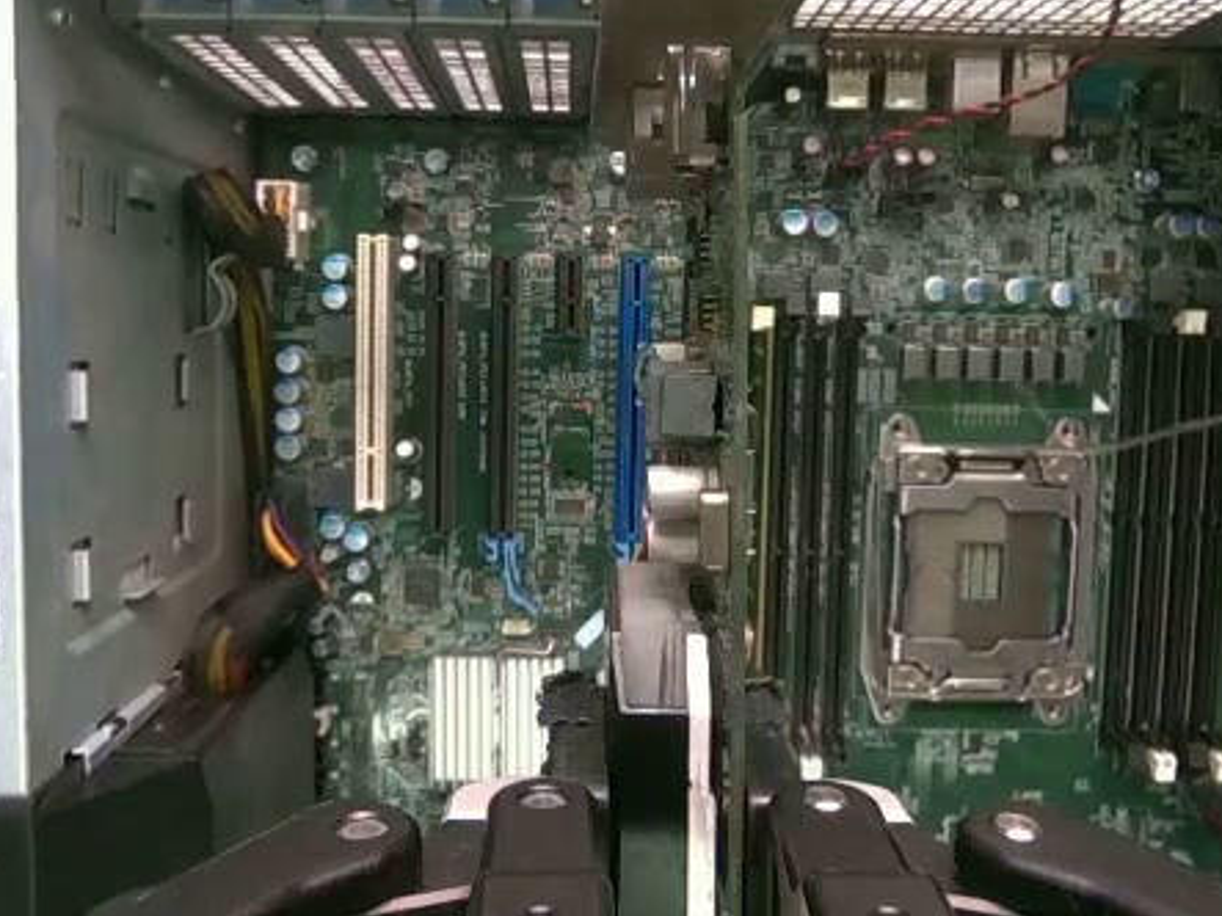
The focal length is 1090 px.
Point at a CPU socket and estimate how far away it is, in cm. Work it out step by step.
Location: (977, 528)
Endpoints: (974, 702), (982, 445)
Size in the image = √((982 - 974)² + (702 - 445)²) = 257 px
Real size ≈ 8.5 cm
Distance from the camera = focal length × real size / size in the image = 1090 × 8.5 / 257 = 36.1 cm
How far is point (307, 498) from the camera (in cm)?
34.7
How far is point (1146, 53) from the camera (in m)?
0.319
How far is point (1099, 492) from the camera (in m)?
0.356
